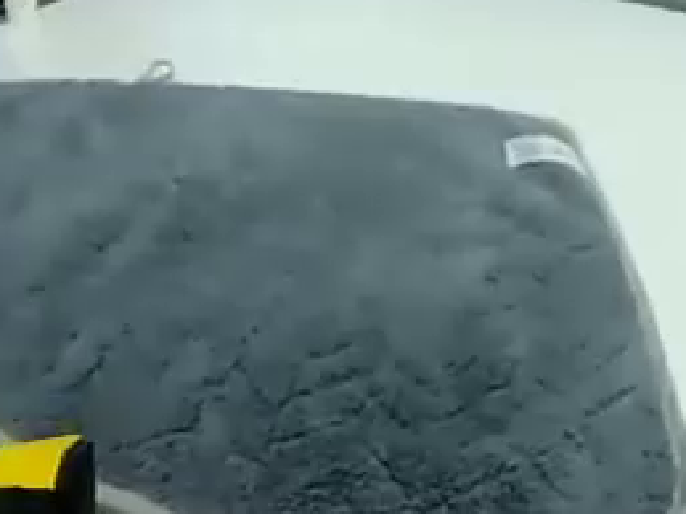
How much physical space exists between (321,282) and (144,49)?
1.574ft

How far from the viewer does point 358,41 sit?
0.58 metres

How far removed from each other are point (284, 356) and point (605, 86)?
43.6 cm

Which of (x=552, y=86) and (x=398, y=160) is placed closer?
(x=398, y=160)

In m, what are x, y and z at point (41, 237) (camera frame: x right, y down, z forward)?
(-0.162, -0.007, 0.269)

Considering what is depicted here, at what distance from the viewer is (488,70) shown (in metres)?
0.51

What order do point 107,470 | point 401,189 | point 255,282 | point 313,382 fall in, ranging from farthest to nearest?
point 401,189 → point 255,282 → point 313,382 → point 107,470

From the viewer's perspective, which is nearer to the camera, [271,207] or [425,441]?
[425,441]

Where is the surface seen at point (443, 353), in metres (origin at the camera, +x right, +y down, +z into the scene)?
(0.037, 0.036, 0.203)

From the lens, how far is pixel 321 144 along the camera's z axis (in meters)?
0.35

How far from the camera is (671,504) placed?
0.457 ft

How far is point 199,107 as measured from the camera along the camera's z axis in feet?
1.36

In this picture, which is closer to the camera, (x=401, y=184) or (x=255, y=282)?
(x=255, y=282)

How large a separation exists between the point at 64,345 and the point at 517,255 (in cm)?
20.1

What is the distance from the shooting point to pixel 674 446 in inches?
6.17

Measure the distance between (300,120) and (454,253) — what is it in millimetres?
180

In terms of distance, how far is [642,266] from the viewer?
25.0 centimetres

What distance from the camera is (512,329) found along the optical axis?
0.692 ft

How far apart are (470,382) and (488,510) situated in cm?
5.2

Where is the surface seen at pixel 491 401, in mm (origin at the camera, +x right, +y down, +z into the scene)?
(50, 50, 183)

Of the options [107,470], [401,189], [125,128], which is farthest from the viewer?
[125,128]

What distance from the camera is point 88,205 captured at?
29.6 cm
